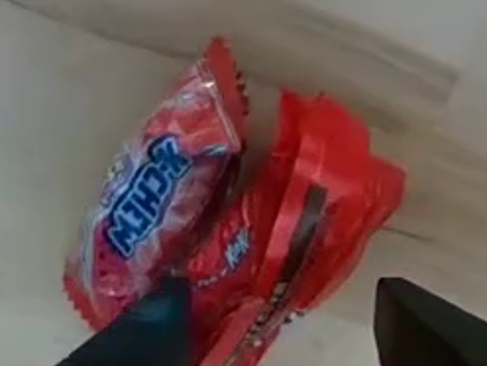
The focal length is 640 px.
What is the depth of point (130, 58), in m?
0.124
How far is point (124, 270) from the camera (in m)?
0.118
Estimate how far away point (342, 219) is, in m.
0.108
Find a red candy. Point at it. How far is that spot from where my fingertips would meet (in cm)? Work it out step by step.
Where the fingertips would meet: pixel (302, 318), depth: about 10.9 cm
Red candy: pixel (173, 168), depth: about 11.2 cm
Forward = object depth - fingertip depth = 11.2 - 10.9 = 0.3 cm
Right of the fingertips: about -2.2 cm
Down from the fingertips: about -2.6 cm
Straight-line distance = sqrt(forward^2 + right^2 + down^2) = sqrt(0.3^2 + (-2.2)^2 + (-2.6)^2) = 3.4 cm
